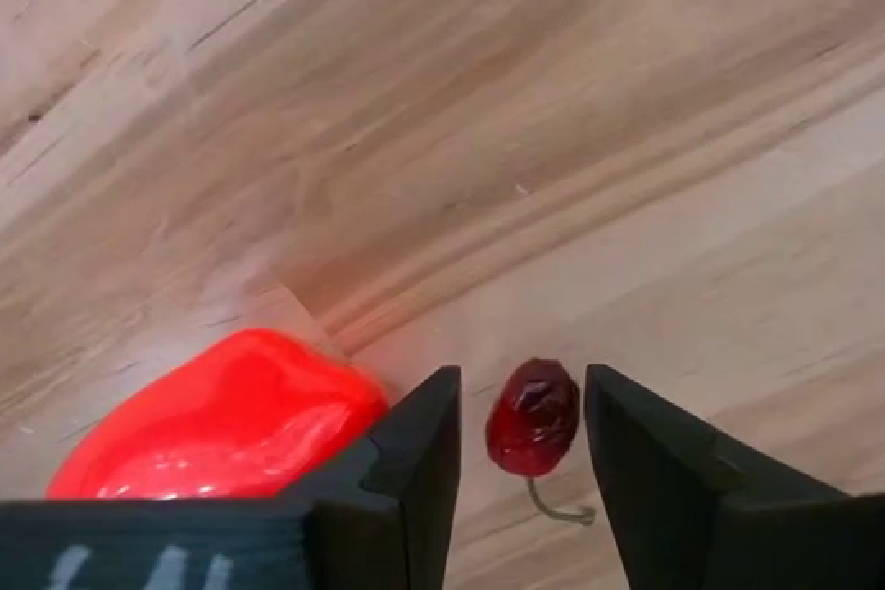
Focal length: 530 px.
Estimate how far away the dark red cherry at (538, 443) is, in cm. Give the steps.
Physical size ≈ 1.7 cm
Opposite edges: (488, 451), (572, 439)
Apparent size = √((572 - 488)² + (451 - 439)²) = 85 px
Distance from the camera = focal length × physical size / apparent size = 530 × 1.7 / 85 = 10.6 cm
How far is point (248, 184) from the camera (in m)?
0.10
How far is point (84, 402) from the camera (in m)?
0.13
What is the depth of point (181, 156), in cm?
10.1
